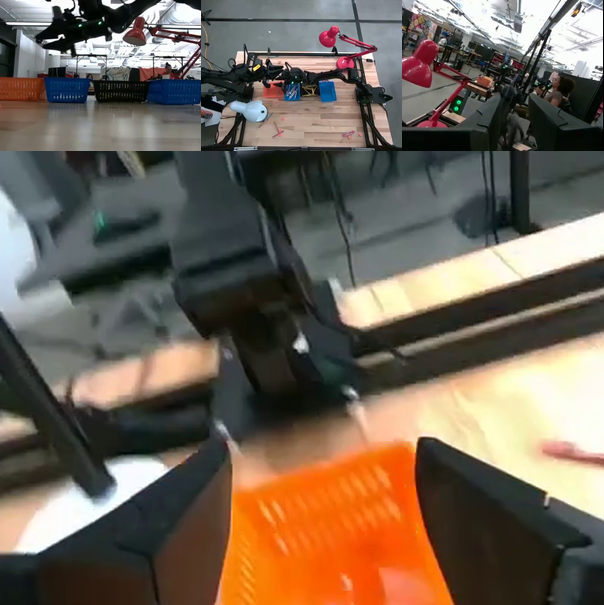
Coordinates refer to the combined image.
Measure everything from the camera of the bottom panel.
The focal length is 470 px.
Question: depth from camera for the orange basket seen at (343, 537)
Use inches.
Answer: 11.1 inches.

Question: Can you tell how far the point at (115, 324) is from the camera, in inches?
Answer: 105.8 inches.

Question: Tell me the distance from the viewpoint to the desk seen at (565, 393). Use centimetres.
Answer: 32.9 centimetres.

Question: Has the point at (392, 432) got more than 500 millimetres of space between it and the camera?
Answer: No.

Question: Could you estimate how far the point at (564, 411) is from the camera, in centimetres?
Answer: 31.8 centimetres.

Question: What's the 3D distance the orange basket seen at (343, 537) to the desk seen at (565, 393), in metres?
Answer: 0.187 metres.

